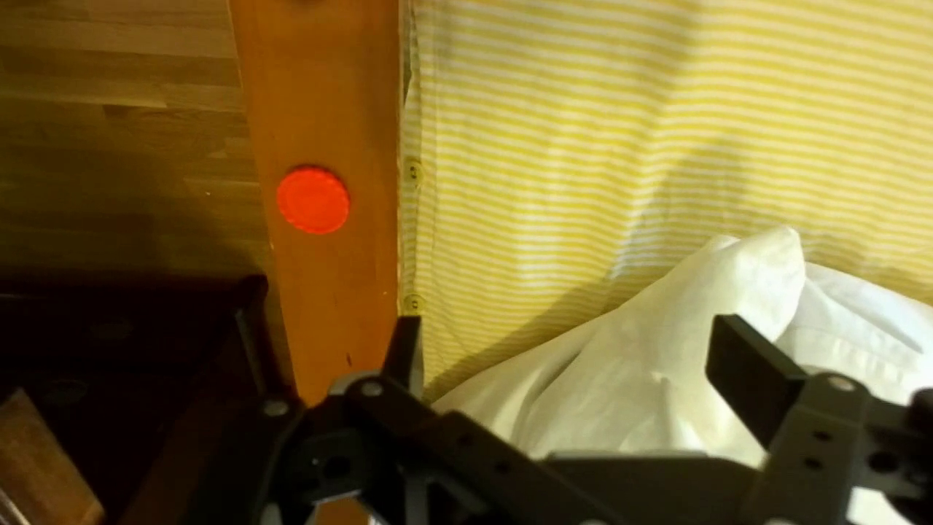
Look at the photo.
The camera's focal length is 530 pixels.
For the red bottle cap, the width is 3 centimeters.
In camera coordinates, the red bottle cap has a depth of 24 centimeters.
